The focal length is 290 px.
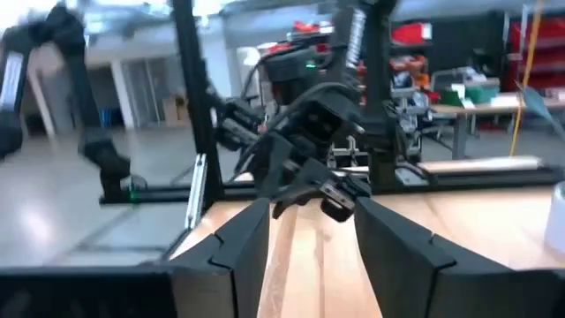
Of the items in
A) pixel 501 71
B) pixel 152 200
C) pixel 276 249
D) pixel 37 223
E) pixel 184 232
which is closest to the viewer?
pixel 276 249

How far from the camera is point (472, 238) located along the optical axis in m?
0.403

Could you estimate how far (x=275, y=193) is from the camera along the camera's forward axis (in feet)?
0.862

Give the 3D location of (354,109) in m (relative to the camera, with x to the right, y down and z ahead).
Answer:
(0.074, -0.053, 0.299)

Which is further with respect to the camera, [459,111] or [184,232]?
[459,111]

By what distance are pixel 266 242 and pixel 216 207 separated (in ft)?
1.724

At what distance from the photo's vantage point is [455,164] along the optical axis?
659 millimetres

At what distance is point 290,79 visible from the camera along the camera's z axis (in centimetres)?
34.1

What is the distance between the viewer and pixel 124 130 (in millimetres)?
5143

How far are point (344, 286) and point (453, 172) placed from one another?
0.405m

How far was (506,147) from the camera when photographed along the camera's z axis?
10.975 feet

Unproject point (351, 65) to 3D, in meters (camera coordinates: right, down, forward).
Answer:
(0.098, -0.137, 0.412)

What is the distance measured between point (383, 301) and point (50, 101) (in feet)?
19.916

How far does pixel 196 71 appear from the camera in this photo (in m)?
0.548

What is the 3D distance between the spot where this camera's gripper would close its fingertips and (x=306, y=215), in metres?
0.421

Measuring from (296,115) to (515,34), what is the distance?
4.989 meters

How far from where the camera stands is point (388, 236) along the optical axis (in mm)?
78

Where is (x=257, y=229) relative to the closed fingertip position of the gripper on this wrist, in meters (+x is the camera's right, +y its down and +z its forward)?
(-0.018, 0.000, -0.031)

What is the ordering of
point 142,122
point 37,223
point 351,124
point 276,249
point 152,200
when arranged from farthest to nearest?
point 142,122 > point 37,223 > point 152,200 > point 276,249 > point 351,124

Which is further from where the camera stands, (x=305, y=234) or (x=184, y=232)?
(x=184, y=232)

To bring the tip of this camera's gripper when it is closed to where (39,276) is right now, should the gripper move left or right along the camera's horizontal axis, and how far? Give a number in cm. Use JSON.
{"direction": "left", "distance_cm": 4.1}

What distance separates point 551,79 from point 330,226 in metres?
4.704

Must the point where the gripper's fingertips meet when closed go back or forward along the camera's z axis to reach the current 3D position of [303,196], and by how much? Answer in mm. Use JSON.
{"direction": "forward", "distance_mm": 197}

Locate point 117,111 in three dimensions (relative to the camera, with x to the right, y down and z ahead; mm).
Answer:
(-2909, -855, 4969)

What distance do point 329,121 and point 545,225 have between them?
1.257 ft

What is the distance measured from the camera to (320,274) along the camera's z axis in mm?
363

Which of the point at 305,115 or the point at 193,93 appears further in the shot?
the point at 193,93
